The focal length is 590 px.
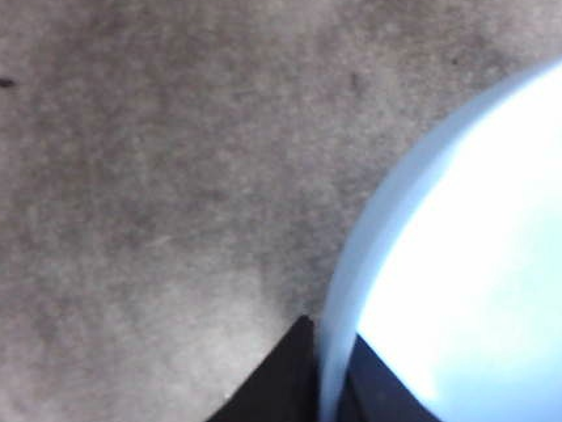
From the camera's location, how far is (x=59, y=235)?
131 mm

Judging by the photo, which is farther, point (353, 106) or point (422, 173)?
point (353, 106)

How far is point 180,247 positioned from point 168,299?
1.3 centimetres

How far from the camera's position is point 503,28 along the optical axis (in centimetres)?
15.4

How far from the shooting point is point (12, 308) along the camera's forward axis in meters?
0.132

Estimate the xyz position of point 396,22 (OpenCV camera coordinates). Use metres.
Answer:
(0.028, -0.046, 0.144)

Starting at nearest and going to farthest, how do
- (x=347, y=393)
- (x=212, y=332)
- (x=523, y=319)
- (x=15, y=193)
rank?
(x=347, y=393) → (x=15, y=193) → (x=212, y=332) → (x=523, y=319)

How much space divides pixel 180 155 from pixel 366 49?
0.052 metres

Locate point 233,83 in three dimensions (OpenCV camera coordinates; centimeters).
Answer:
(-1.1, -2.9, 13.5)

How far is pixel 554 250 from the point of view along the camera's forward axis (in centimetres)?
16.5

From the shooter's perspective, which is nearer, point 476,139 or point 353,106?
point 476,139

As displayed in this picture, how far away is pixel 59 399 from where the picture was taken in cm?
13.9

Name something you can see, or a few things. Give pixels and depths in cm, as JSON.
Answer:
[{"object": "blue bowl", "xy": [549, 270], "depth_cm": 16.6}]

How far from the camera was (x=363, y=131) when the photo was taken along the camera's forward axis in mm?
148

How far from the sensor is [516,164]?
153mm

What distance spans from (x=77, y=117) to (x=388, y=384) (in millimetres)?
83

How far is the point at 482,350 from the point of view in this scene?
0.547 feet
